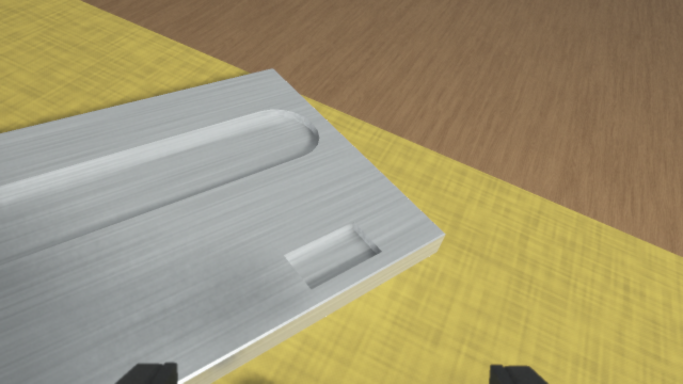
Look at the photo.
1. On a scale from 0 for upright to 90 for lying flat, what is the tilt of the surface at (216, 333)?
90°
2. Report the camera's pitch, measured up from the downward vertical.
46°
